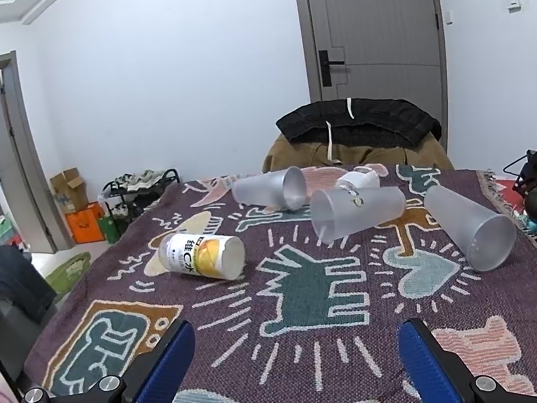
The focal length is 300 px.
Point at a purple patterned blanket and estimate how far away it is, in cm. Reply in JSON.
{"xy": [315, 297], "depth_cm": 37.3}
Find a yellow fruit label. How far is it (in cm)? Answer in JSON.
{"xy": [205, 256], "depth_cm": 39.6}
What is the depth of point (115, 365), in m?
0.300
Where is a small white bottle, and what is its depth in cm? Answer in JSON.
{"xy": [356, 179], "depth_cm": 53.1}
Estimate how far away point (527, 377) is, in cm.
21.1
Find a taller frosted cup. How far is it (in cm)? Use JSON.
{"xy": [471, 227], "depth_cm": 34.3}
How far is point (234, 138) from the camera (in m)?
1.897
